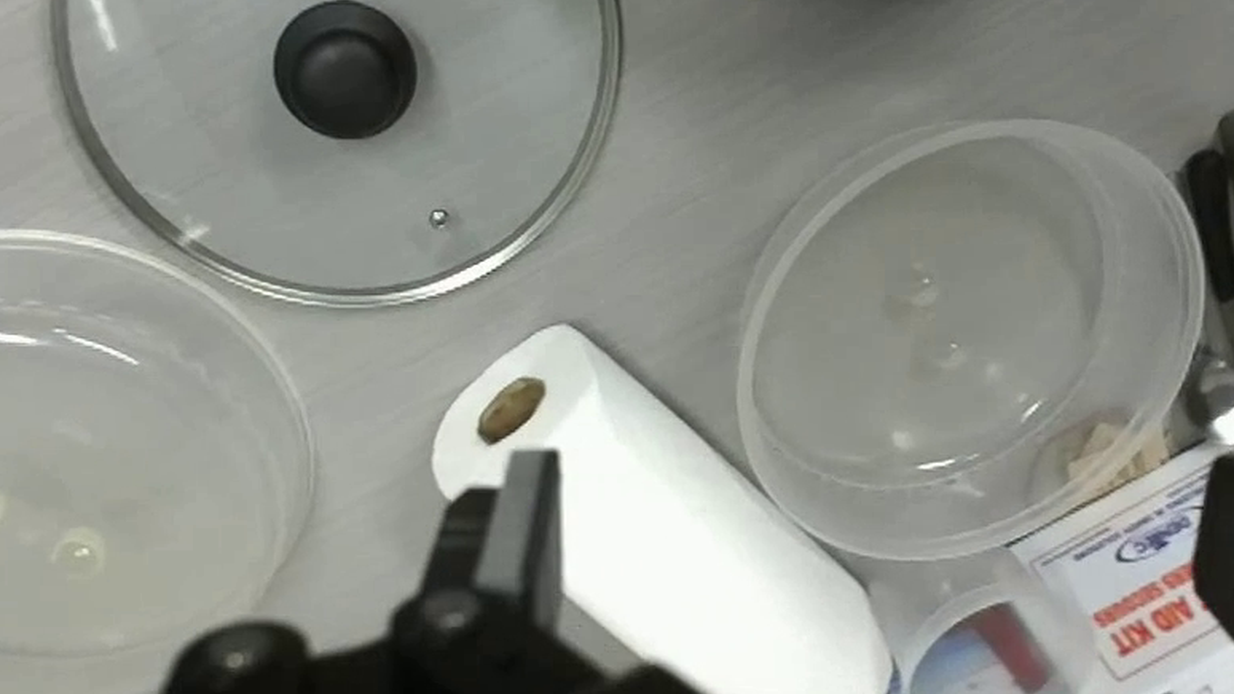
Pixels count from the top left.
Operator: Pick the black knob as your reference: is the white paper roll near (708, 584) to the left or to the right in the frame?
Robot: right
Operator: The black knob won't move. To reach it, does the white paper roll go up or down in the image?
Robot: up
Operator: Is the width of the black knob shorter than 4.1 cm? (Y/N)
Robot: N
